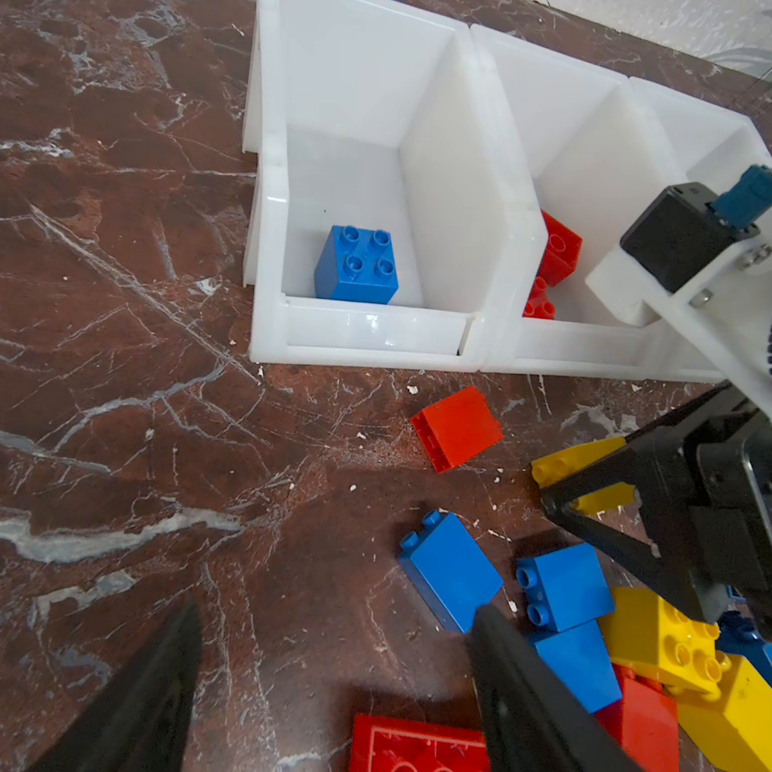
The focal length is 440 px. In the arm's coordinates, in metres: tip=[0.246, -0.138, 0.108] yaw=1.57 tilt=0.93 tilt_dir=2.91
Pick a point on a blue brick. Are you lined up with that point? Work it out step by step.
Blue brick: at (455, 577)
Spot straight below the gripper: (258, 616)
Error right in the picture ≈ 0.086 m
Error up in the picture ≈ 0.014 m
Picture right, in the arm's axes = (cos(yaw), sin(yaw)) = (cos(1.57), sin(1.57)) = (0.001, 1.000)
Picture up, in the arm's axes = (-sin(yaw), cos(yaw)) = (-1.000, 0.001)
Move = error right * picture right + error up * picture up = 0.086 * (0.001, 1.000) + 0.014 * (-1.000, 0.001) = (-0.014, 0.086) m
New position = tip + move = (0.246, -0.138) + (-0.014, 0.086) = (0.232, -0.052) m
Distance to move = sqrt((-0.014)^2 + 0.086^2) = 0.087 m
Lined up (within 0.02 m)? 0.087 >= 0.02, so no
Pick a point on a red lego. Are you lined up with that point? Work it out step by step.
Red lego: at (459, 430)
Spot straight below the gripper: (258, 616)
Error right in the picture ≈ 0.097 m
Error up in the picture ≈ 0.081 m
Picture right, in the arm's axes = (cos(yaw), sin(yaw)) = (cos(1.57), sin(1.57)) = (0.001, 1.000)
Picture up, in the arm's axes = (-sin(yaw), cos(yaw)) = (-1.000, 0.001)
Move = error right * picture right + error up * picture up = 0.097 * (0.001, 1.000) + 0.081 * (-1.000, 0.001) = (-0.081, 0.097) m
New position = tip + move = (0.246, -0.138) + (-0.081, 0.097) = (0.165, -0.041) m
Distance to move = sqrt((-0.081)^2 + 0.097^2) = 0.126 m
Lined up (within 0.02 m)? 0.126 >= 0.02, so no
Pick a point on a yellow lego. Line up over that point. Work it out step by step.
Yellow lego: at (746, 730)
Spot straight below the gripper: (258, 616)
Error right in the picture ≈ 0.219 m
Error up in the picture ≈ -0.046 m
Picture right, in the arm's axes = (cos(yaw), sin(yaw)) = (cos(1.57), sin(1.57)) = (0.001, 1.000)
Picture up, in the arm's axes = (-sin(yaw), cos(yaw)) = (-1.000, 0.001)
Move = error right * picture right + error up * picture up = 0.219 * (0.001, 1.000) + (-0.046) * (-1.000, 0.001) = (0.046, 0.219) m
New position = tip + move = (0.246, -0.138) + (0.046, 0.219) = (0.292, 0.081) m
Distance to move = sqrt(0.046^2 + 0.219^2) = 0.224 m
Lined up to begin with (within 0.02 m)? 0.224 >= 0.02, so no
